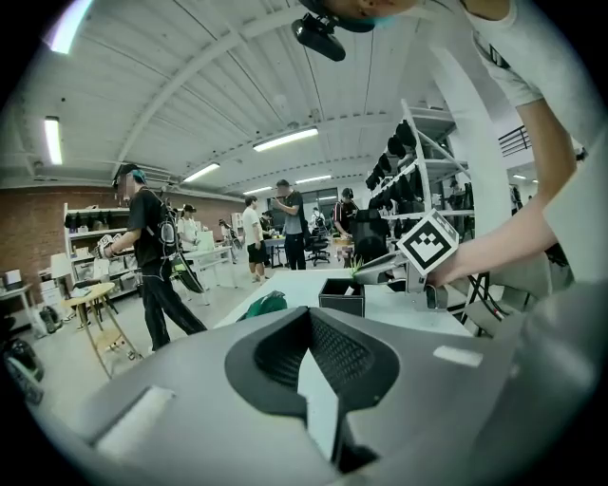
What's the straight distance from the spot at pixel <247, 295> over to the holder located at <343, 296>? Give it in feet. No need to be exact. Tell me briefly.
Best guess: 7 ft.
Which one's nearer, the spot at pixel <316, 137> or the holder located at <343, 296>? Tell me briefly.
The closer one is the holder located at <343, 296>.
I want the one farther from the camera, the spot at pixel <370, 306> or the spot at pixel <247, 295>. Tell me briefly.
the spot at pixel <247, 295>
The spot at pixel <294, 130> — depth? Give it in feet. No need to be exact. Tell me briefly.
Depth: 7 ft.
